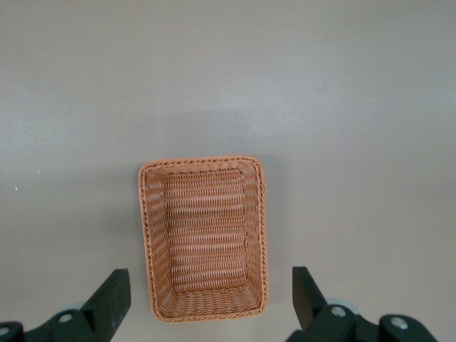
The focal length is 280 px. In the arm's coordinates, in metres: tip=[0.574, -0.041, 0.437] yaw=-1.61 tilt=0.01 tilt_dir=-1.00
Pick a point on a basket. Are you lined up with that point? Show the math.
Basket: at (203, 203)
Going straight down, the gripper lands at: (221, 177)
Gap right in the image ≈ -0.042 m
Gap up in the image ≈ -0.058 m
Image right, in the arm's axes = (cos(yaw), sin(yaw)) = (cos(-1.61), sin(-1.61)) = (-0.039, -0.999)
Image up, in the arm's axes = (-sin(yaw), cos(yaw)) = (0.999, -0.039)
Move = gap right × image right + gap up × image up = -0.042 × (-0.039, -0.999) + (-0.058) × (0.999, -0.039) = (-0.056, 0.044) m
Goal = tip + move = (0.574, -0.041) + (-0.056, 0.044) = (0.518, 0.003) m
Distance to move = √((-0.056)² + 0.044²) = 0.071 m
Lined up (within 0.02 m)? 0.071 ≥ 0.02, so no
